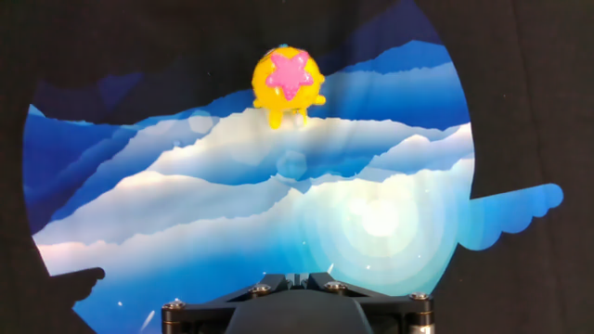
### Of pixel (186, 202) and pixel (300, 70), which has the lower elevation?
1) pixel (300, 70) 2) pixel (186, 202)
2)

